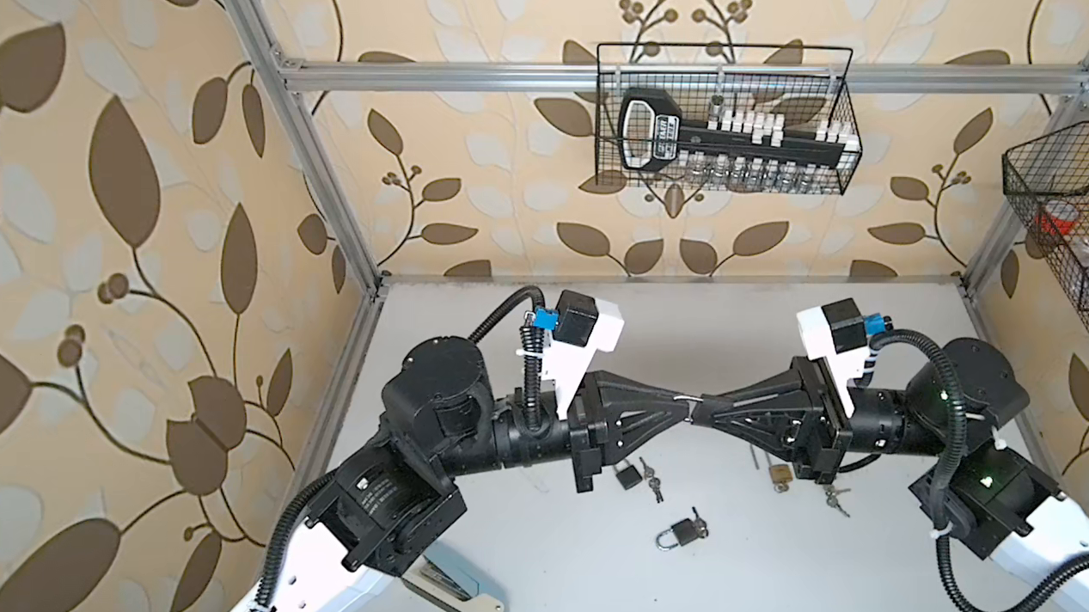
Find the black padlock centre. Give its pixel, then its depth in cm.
(688, 529), 90.6 cm
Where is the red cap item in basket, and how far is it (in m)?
(1059, 215), 0.884 m
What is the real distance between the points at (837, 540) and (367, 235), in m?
0.983
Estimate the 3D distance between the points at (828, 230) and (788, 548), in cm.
59.0
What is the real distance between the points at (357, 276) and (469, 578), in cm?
67.6
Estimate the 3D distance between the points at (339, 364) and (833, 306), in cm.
98.1
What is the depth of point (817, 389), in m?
0.526
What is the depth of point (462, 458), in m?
0.480
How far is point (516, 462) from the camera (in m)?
0.485
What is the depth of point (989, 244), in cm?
117.8
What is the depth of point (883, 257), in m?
1.225
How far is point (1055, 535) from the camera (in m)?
0.473
